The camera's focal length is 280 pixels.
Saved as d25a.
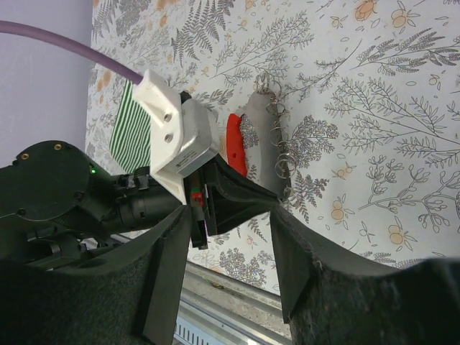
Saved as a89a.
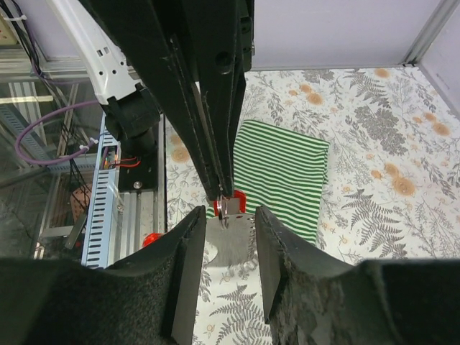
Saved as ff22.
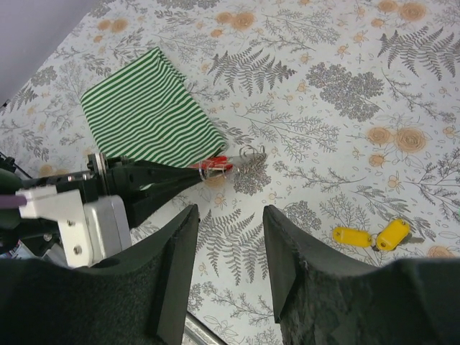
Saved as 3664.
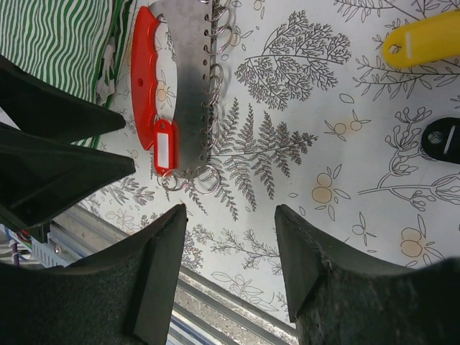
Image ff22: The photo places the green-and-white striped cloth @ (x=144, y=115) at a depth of 499 mm.
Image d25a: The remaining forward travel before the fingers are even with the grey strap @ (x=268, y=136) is 183 mm.
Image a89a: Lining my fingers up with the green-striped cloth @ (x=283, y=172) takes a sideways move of 97 mm right.
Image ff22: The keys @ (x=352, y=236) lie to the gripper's right.
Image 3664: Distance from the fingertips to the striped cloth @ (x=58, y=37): 284 mm.
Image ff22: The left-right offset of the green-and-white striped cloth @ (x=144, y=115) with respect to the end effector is 158 mm left.
